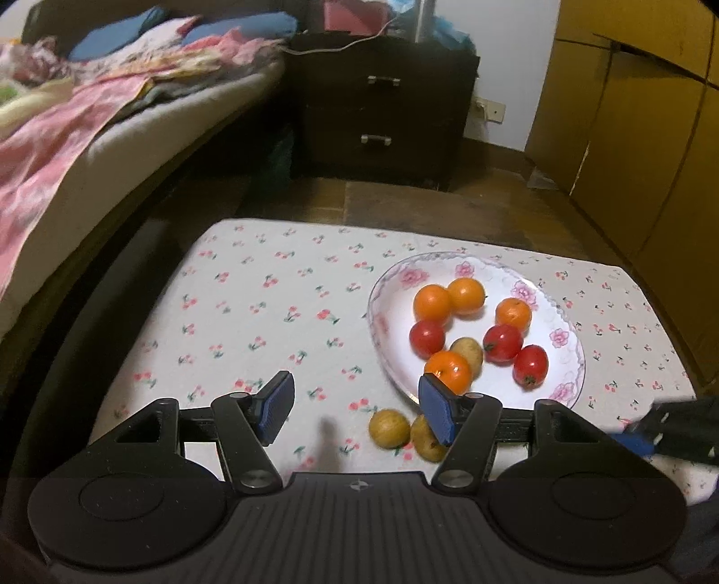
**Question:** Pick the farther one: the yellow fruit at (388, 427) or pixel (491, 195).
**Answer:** My answer is pixel (491, 195).

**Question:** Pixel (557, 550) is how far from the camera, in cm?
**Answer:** The depth is 3.6 cm.

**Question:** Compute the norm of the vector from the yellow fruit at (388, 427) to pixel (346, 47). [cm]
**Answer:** Straight line: 94.0 cm.

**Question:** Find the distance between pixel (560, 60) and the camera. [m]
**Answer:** It's roughly 0.895 m from the lens.

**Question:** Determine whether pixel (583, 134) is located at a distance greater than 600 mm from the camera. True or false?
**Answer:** True.

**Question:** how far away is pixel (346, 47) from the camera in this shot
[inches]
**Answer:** That's 28.6 in.

